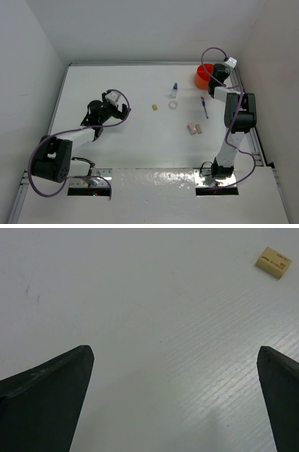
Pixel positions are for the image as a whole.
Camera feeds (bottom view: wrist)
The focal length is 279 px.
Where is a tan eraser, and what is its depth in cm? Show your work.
Pixel: (273, 262)
Edges: (260, 255), (285, 270)
Apparent size = √((285 − 260)² + (270 − 255)²) = 29 px
Real size ≈ 3.1 cm
Distance = focal length × real size ÷ apparent size = 279 × 3.1 ÷ 29 = 29.8 cm
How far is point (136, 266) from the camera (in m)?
0.303
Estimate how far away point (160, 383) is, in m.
0.252
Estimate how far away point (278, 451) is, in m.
0.120
